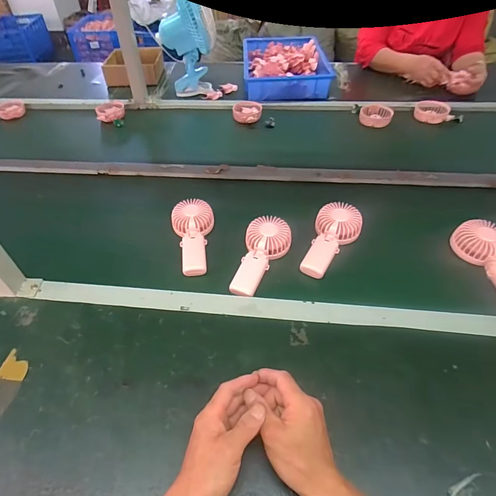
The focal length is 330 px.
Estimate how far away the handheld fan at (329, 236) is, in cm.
64.5
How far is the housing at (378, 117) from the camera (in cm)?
99.0
